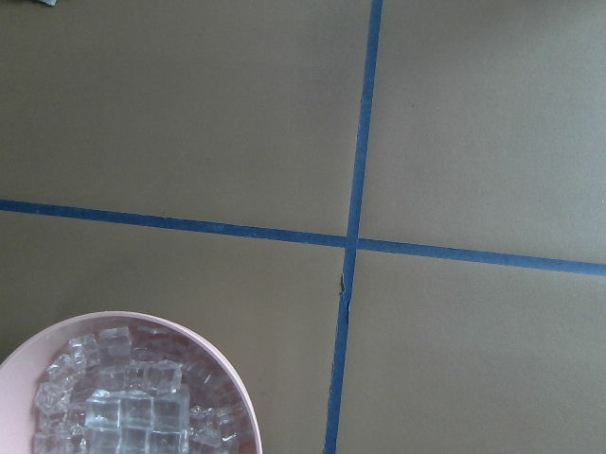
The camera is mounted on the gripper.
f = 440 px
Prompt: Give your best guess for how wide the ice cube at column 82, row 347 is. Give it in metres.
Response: 0.021 m

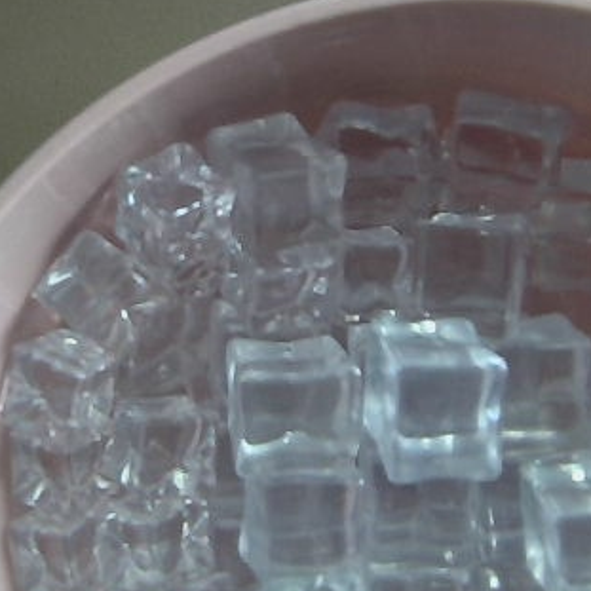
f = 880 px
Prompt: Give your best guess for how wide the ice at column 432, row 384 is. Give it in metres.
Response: 0.027 m

